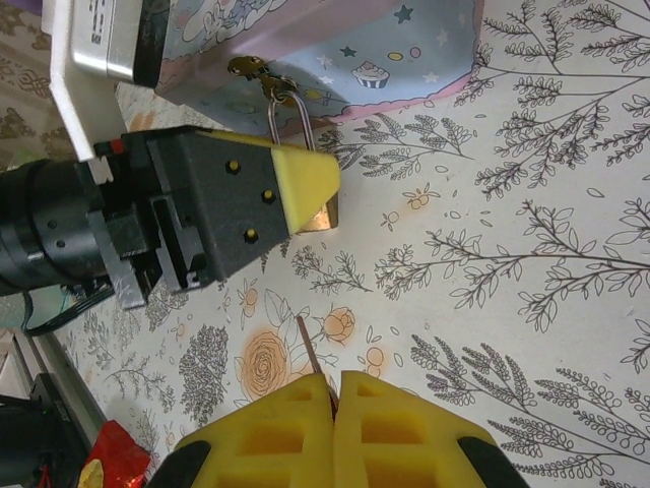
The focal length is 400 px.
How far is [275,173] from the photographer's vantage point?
0.17 meters

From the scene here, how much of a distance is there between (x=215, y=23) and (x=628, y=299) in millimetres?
204

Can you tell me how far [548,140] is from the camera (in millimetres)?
148

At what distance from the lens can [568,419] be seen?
122mm

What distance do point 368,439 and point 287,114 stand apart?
0.18 meters

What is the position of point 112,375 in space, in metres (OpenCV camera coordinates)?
(-0.189, 0.116, 0.345)

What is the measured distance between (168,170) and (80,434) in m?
0.34

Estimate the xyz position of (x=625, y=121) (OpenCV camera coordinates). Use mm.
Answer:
(101, -42, 133)

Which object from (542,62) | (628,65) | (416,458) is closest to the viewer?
(416,458)

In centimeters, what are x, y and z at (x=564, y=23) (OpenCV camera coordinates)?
(9.4, -8.8, 15.6)

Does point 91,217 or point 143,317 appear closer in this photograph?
point 91,217

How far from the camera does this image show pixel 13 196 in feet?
0.53

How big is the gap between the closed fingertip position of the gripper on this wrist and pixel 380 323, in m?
0.09

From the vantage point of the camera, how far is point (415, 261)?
0.17 m

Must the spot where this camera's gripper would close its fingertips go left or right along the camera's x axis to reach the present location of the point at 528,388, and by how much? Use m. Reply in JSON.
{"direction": "right", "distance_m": 0.066}

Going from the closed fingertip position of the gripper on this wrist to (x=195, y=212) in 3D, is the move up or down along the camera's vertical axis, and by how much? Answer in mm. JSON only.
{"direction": "up", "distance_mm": 47}

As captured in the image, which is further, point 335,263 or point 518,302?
point 335,263

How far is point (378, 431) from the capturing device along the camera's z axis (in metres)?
0.07

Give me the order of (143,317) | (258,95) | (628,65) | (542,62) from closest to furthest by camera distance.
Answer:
(628,65), (542,62), (258,95), (143,317)

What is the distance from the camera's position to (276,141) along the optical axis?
7.82 inches

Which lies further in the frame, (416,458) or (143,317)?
(143,317)

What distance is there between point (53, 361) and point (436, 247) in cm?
48.9

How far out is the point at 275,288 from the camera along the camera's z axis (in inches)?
9.08

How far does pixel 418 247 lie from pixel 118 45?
14.2 cm

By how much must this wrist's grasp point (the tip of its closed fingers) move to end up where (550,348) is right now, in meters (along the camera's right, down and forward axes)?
(0.073, -0.001, 0.037)

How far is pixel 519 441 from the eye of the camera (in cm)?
13.0

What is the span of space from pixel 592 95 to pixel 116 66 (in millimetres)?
176
